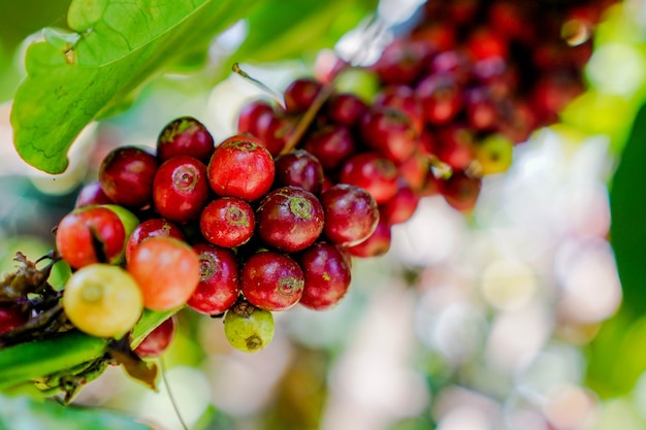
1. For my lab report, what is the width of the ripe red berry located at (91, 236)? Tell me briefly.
Approximately 1.4 cm.
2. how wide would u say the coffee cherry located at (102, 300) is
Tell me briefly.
Something like 1.4 cm.
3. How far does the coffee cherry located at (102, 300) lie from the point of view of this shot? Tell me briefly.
Around 17.0 cm.
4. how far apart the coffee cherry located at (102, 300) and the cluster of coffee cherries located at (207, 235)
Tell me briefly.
Best guess: 3.6 cm.
